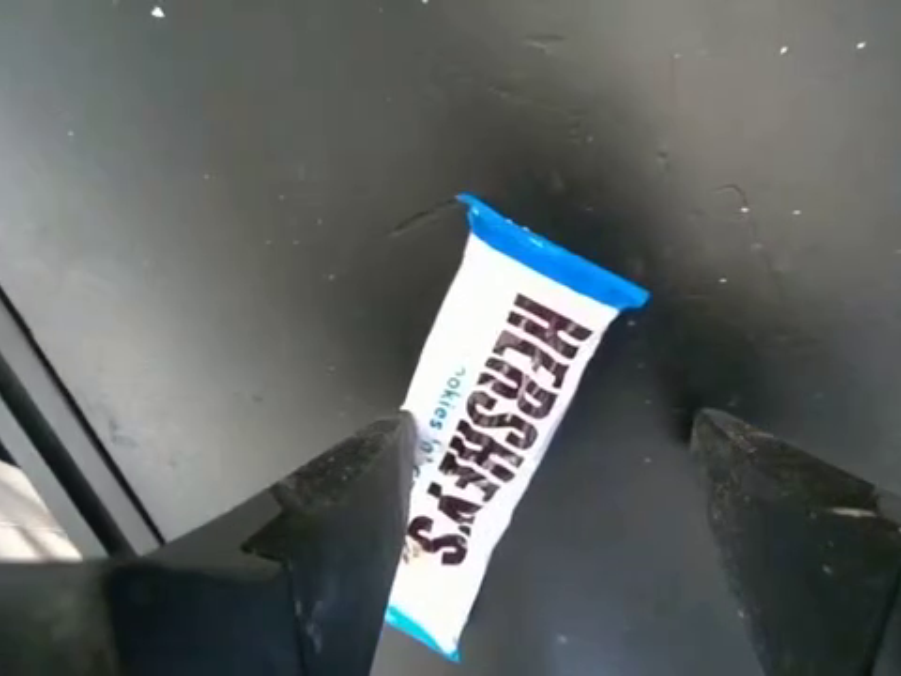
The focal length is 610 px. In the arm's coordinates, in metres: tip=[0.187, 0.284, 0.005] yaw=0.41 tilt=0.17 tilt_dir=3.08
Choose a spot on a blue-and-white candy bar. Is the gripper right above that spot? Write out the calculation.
Blue-and-white candy bar: pixel (503, 451)
Spot straight below the gripper: (560, 437)
Error right in the picture ~ -0.009 m
Error up in the picture ~ 0.000 m
Picture right, in the arm's axes = (cos(yaw), sin(yaw)) = (cos(0.41), sin(0.41)) = (0.917, 0.399)
Picture up, in the arm's axes = (-sin(yaw), cos(yaw)) = (-0.399, 0.917)
Move = error right * picture right + error up * picture up = -0.009 * (0.917, 0.399) + 0.000 * (-0.399, 0.917) = (-0.008, -0.004) m
New position = tip + move = (0.187, 0.284) + (-0.008, -0.004) = (0.179, 0.280) m
Length of the move = sqrt((-0.008)**2 + (-0.004)**2) = 0.009 m
Lined up (within 0.02 m)? 0.009 < 0.02, so yes
